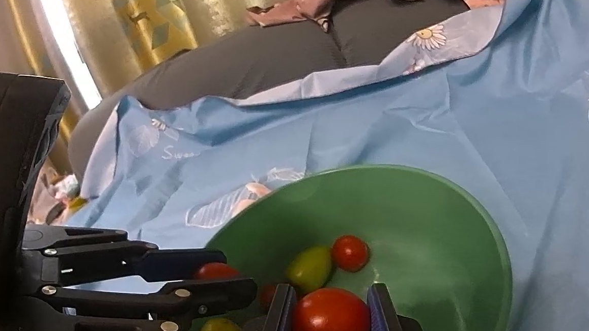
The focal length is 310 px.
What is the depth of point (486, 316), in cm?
14.7
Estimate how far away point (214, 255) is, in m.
0.179
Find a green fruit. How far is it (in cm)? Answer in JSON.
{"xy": [310, 268], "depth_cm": 24.3}
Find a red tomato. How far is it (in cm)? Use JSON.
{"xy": [351, 252], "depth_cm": 24.8}
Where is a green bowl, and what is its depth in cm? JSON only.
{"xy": [435, 194], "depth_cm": 20.0}
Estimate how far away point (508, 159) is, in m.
0.314
